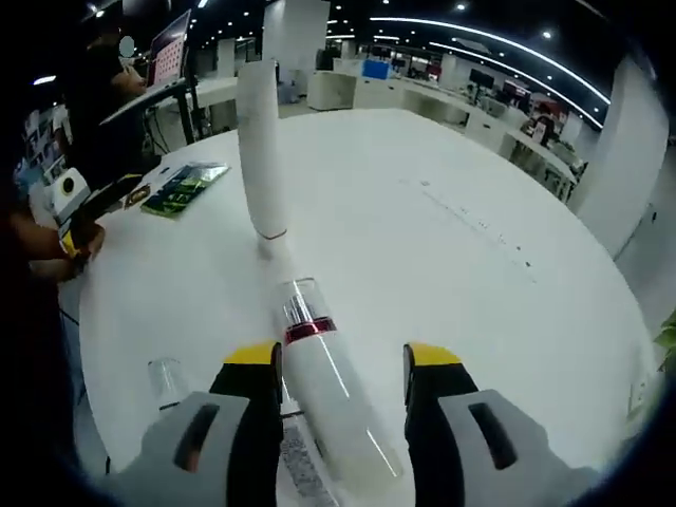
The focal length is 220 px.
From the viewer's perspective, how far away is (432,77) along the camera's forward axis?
3.664 meters

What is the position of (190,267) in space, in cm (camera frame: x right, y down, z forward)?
(-17.1, 2.2, 21.0)

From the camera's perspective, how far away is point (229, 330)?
6.84 inches

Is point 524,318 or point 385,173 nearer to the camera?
point 524,318

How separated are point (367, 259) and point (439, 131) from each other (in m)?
0.705

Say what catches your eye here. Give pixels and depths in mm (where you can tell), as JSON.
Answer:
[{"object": "tall white tube", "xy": [261, 137], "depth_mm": 137}, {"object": "round white table", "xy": [454, 243], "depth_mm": 278}, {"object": "small clear jar", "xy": [165, 380]}]

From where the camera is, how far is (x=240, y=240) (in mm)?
245

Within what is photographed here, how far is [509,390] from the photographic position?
0.477 ft

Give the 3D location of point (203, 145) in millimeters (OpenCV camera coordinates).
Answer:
(-343, -254, 430)

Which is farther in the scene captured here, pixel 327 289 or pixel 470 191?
pixel 470 191

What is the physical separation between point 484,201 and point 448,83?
535.6 cm

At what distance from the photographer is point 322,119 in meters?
0.586

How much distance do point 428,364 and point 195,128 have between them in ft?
6.424

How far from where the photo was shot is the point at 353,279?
226 millimetres

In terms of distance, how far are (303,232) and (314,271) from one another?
58mm

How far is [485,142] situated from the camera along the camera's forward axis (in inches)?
63.27

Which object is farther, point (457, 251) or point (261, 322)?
point (457, 251)

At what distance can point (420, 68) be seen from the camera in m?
3.514
